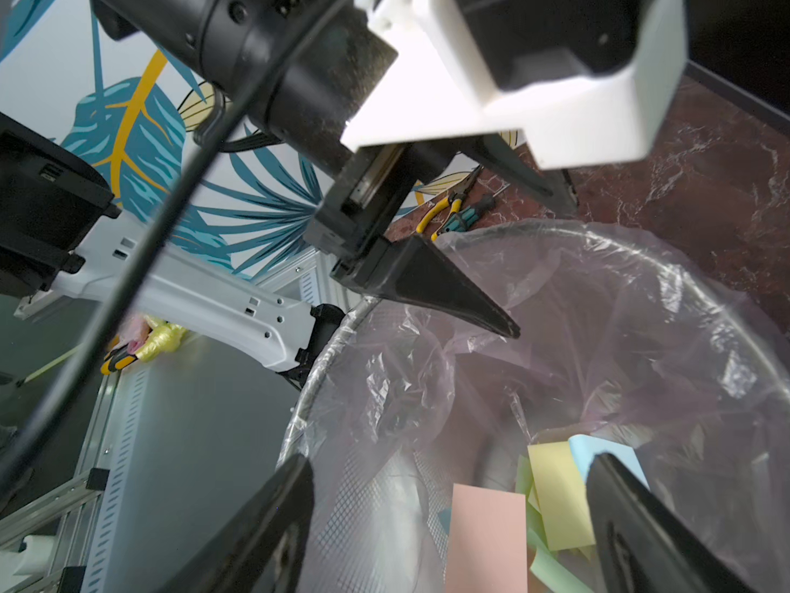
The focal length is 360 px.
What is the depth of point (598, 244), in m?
0.192
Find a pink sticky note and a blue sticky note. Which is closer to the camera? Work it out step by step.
Pink sticky note: at (487, 562), depth ≈ 23.2 cm
Blue sticky note: at (584, 445), depth ≈ 29.2 cm
Depths: 23.2 < 29.2
Closer: pink sticky note
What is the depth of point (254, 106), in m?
0.129
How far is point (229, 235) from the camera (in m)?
0.660
